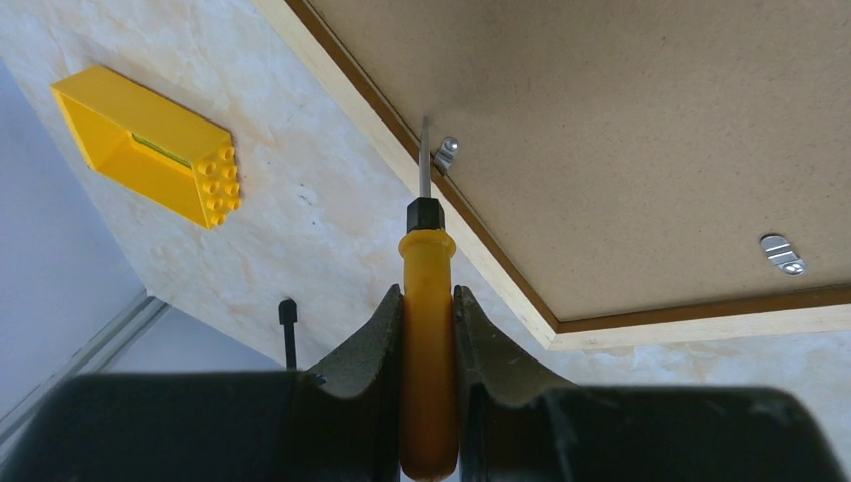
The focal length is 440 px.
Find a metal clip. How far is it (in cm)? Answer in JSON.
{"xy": [784, 258], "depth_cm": 15.9}
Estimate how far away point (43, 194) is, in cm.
40.0
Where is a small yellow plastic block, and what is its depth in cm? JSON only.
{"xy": [101, 100], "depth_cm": 24.7}
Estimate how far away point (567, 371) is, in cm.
29.1
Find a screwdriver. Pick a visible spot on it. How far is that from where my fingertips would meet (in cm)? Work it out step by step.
Where the fingertips would meet: pixel (432, 297), depth ≈ 14.9 cm
Screwdriver: pixel (427, 246), depth ≈ 13.9 cm
Ahead = object depth - fingertip depth = 13.9 - 14.9 = -1.0 cm
Right of the fingertips ≈ -0.2 cm
Down from the fingertips ≈ -1.8 cm
Distance = √(ahead² + right² + down²) = √((-1.0)² + (-0.2)² + (-1.8)²) = 2.1 cm
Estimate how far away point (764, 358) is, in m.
0.213
